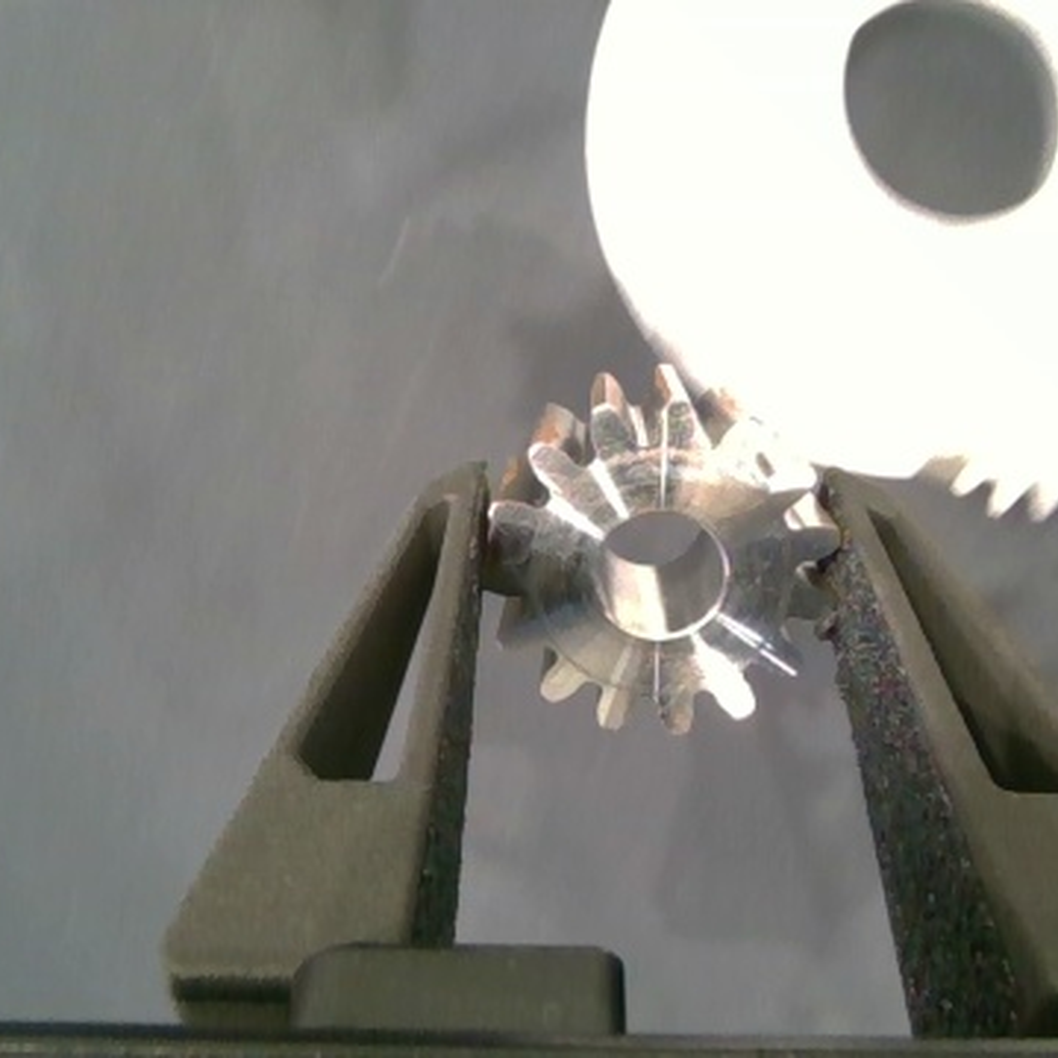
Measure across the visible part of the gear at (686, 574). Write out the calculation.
True size: about 3.7 cm
Endpoints: (508, 477), (784, 628)
Size in pixels = sqrt((784 - 508)^2 + (628 - 477)^2) = 315 px
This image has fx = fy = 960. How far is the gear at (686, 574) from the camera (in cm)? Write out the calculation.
Depth = focal length * true size / size in pixels = 960 * 3.7 / 315 = 11.3 cm
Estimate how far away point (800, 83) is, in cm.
19.6
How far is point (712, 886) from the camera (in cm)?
23.7
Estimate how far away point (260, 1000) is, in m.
0.064
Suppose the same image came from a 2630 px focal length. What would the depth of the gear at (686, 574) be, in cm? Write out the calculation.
Depth = focal length * true size / size in pixels = 2630 * 3.7 / 315 = 30.9 cm
